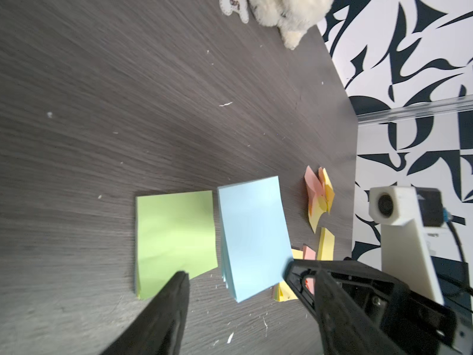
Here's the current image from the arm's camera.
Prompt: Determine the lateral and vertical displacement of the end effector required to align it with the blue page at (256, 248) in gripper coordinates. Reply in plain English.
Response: Shift 7mm right and 27mm down.

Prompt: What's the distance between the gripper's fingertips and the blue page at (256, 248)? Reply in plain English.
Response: It measures 53mm.

